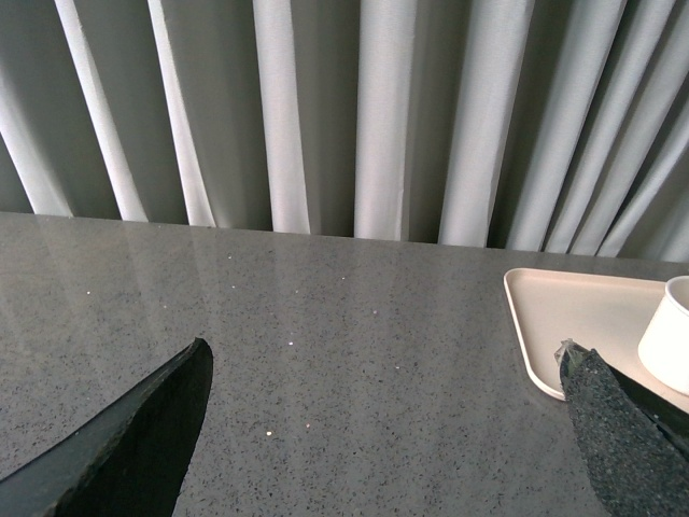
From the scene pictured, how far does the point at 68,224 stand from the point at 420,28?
0.610 metres

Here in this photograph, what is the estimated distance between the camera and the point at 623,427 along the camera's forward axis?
0.078 metres

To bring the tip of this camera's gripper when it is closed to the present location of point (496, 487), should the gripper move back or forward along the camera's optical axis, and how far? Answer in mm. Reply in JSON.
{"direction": "forward", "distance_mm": 225}

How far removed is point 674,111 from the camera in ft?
1.714

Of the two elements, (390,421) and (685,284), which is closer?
(390,421)

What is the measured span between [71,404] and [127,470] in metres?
0.396

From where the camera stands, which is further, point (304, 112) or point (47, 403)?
point (304, 112)

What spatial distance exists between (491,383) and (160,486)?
0.389 metres

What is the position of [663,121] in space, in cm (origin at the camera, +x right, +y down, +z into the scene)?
(40.1, -18.0, 53.3)

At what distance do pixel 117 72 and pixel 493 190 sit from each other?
53.9 cm

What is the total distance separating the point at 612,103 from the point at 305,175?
15.55 inches

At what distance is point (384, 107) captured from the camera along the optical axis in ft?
1.796

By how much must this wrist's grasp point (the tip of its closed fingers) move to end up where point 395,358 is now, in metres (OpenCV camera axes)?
(0.045, 0.075, 0.342)

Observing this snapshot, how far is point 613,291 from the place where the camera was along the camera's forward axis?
55.6 centimetres

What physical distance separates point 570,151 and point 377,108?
25.5 cm

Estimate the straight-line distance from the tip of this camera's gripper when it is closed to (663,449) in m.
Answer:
0.055

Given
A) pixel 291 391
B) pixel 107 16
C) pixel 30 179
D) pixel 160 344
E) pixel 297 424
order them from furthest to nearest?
1. pixel 30 179
2. pixel 107 16
3. pixel 160 344
4. pixel 291 391
5. pixel 297 424

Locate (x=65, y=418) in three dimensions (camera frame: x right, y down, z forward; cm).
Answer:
(-24.5, 13.5, 37.5)

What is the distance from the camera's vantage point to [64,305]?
1.691 feet

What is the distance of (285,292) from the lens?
54.2 centimetres

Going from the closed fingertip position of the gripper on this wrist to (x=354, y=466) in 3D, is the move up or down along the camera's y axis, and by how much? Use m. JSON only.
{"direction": "down", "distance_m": 0.139}

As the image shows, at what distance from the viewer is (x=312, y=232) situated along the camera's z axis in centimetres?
67.8

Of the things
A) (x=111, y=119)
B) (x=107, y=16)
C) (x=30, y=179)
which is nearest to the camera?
(x=107, y=16)

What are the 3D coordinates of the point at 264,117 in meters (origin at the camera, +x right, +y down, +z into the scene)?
(-0.108, -0.199, 0.582)

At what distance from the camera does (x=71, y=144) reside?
0.677 meters

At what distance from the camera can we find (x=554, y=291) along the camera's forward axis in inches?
21.85
